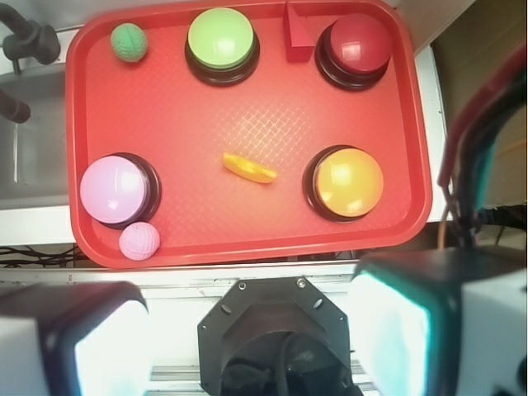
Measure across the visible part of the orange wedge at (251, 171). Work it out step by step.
Actual span ≈ 5.8 cm
Edge pixels: (223, 159), (273, 180)
Span in pixels = √((273 - 223)² + (180 - 159)²) = 54 px
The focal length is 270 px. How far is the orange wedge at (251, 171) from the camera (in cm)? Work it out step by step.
Depth = focal length × actual span / span in pixels = 270 × 5.8 / 54 = 29.0 cm
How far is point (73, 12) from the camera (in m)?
0.306
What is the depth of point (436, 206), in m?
0.316
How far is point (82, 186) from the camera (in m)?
0.281
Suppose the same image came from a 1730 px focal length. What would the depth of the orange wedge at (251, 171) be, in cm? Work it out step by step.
Depth = focal length × actual span / span in pixels = 1730 × 5.8 / 54 = 185.8 cm
